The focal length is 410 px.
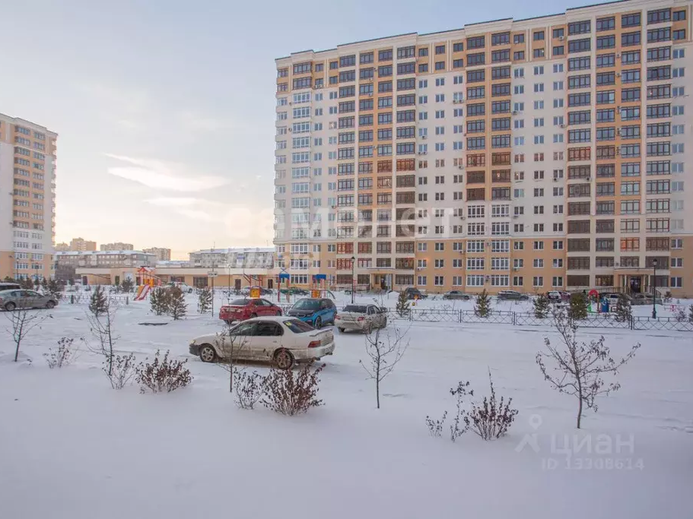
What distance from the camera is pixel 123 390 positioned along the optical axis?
27.9 ft

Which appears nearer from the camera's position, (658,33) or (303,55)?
(658,33)

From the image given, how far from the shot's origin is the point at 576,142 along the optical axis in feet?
200

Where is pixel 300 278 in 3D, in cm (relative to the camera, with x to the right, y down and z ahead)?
(-821, 335, 7211)

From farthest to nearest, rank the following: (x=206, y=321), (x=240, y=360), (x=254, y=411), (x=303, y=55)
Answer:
1. (x=303, y=55)
2. (x=206, y=321)
3. (x=240, y=360)
4. (x=254, y=411)

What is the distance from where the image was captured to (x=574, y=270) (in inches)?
2364

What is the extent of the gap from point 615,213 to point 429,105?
31.7 m

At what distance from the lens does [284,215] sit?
73438mm

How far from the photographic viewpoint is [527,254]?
62656mm

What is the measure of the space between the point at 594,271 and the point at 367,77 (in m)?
46.0

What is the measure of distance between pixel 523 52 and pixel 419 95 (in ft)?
52.9

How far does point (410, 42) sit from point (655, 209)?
43.9m

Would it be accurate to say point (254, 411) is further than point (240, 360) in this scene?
No

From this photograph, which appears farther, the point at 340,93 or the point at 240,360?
the point at 340,93

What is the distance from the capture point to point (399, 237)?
6745cm

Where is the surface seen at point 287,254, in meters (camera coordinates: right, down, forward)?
(-10.58, -0.94, 73.65)

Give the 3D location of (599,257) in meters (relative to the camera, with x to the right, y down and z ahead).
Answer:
(35.78, -0.21, 59.78)

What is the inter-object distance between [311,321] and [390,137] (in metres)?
53.9

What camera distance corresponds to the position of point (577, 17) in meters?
60.4

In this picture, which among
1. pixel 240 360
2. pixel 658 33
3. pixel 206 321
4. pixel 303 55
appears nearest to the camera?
pixel 240 360

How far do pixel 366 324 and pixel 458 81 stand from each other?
58572 mm

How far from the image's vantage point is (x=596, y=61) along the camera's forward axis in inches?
2364

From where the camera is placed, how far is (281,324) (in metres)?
11.9
